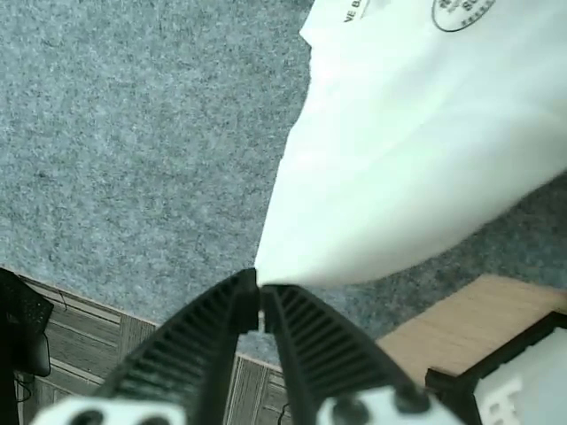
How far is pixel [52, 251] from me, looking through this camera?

Depth: 278 millimeters.

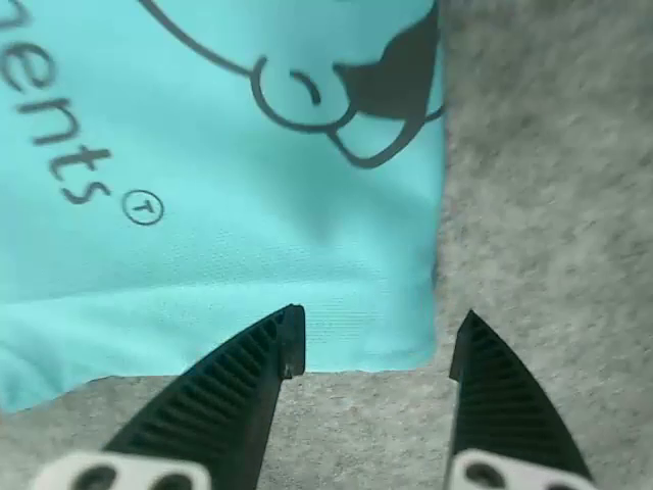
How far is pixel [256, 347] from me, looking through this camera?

Depth: 111 millimeters.

